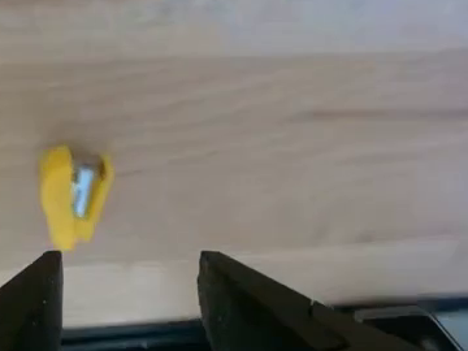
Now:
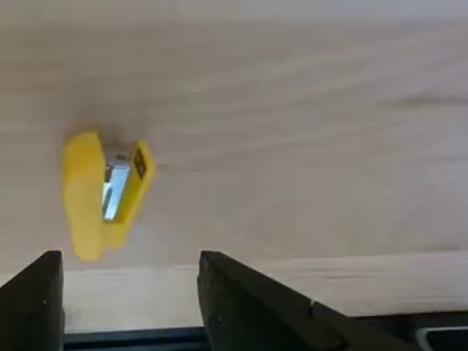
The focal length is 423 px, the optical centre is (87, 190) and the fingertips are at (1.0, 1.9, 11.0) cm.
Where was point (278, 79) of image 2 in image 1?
[210, 100]
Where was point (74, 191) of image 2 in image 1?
[50, 190]
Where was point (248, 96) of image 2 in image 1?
[187, 113]
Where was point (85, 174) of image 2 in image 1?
[57, 176]
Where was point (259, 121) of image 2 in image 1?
[197, 133]
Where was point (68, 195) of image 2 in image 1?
[45, 197]
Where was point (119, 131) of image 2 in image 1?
[86, 144]
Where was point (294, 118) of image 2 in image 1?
[225, 130]
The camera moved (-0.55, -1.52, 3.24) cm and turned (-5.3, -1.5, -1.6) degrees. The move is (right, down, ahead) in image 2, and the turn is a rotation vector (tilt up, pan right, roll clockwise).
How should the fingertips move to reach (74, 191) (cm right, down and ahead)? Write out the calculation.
Match in image 1: (50, 190)
Lens distortion: small
Without the rotation = (50, 190) rotated by (5.3, 1.5, 1.6) degrees = (62, 150)
Shift in y = 150 - 191 = -41 px
Pixels from centre = 150 - 190 = -40 px
Depth = (focal length · move down - pixels from centre · move ahead) / shift = (423 · (-1.52) - (-40) · 3.24) / (-41) = (-642.96 - (-129.6)) / (-41) = -513.36 / (-41) = 12.5 cm
Right of the camera = (x - centre x) · depth / focal length = (74 - 87) · 12.5 / 423 = -0.4 cm
Down from the camera = (y - centre y) · depth / focal length = (191 - 190) · 12.5 / 423 = 0.0 cm
Offset = (right, down, depth) - fingertips = (-0.4, 0.0, 12.5) - (1.0, 1.9, 11.0) = (-1.4, -1.9, 1.5) cm
Between the fingers? no
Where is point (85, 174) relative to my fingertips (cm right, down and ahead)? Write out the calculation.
Match in image 1: (57, 176)
Lens distortion: small
Without the rotation = (57, 176) rotated by (5.3, 1.5, 1.6) degrees = (69, 136)
Shift in y = 136 - 174 = -38 px
Pixels from centre = 136 - 190 = -54 px
Depth = (focal length · move down - pixels from centre · move ahead) / shift = (423 · (-1.52) - (-54) · 3.24) / (-38) = (-642.96 - (-174.96)) / (-38) = -468 / (-38) = 12.3 cm
Right of the camera = (x - centre x) · depth / focal length = (85 - 87) · 12.3 / 423 = -0.1 cm
Down from the camera = (y - centre y) · depth / focal length = (174 - 190) · 12.3 / 423 = -0.5 cm
Offset = (right, down, depth) - fingertips = (-0.1, -0.5, 12.3) - (1.0, 1.9, 11.0) = (-1.1, -2.4, 1.3) cm
Between the fingers? no
